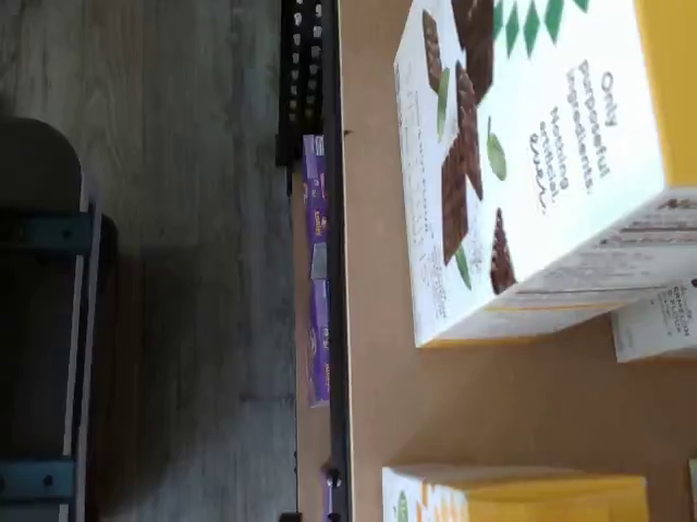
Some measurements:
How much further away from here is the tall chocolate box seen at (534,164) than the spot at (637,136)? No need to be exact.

4 centimetres

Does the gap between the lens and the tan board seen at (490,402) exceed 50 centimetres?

No

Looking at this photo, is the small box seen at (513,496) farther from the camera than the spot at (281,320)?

No

